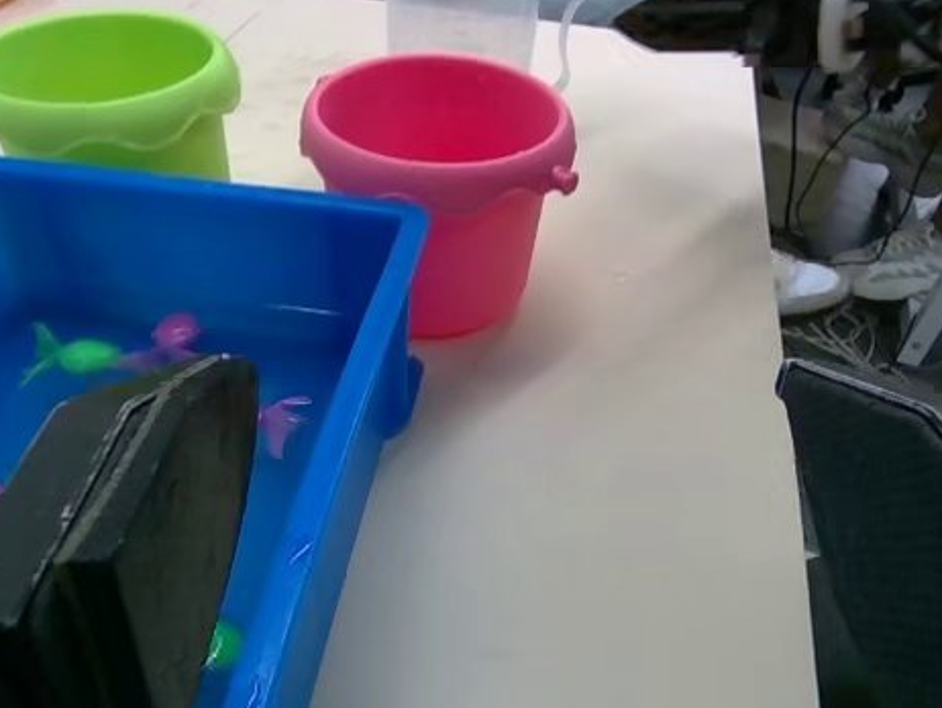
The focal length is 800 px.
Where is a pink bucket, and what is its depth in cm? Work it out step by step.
Pixel: (461, 135)
Opposite edges: (392, 58), (526, 280)
Size in the image = √((526 − 392)² + (280 − 58)²) = 259 px
Actual size ≈ 12.3 cm
Distance from the camera = focal length × actual size / size in the image = 800 × 12.3 / 259 = 38.0 cm
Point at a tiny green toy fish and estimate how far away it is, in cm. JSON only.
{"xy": [84, 356], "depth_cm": 32.9}
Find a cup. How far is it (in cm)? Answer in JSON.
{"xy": [66, 109], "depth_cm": 31.8}
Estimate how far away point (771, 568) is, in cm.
28.6
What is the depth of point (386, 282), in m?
0.273
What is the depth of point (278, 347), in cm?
34.7
